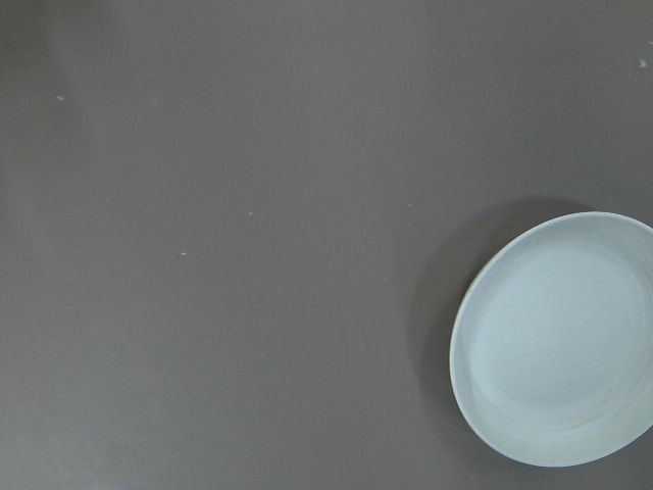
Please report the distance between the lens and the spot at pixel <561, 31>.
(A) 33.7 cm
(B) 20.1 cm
(A) 33.7 cm
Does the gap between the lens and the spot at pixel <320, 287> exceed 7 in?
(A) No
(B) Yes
(B) Yes
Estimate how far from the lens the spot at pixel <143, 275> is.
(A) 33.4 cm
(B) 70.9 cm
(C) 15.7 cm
(A) 33.4 cm
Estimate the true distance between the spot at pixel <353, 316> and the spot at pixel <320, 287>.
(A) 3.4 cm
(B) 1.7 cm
(A) 3.4 cm
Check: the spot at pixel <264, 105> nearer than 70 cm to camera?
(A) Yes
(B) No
(A) Yes
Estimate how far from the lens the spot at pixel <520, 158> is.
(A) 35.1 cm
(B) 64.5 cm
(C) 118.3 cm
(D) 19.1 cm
(A) 35.1 cm
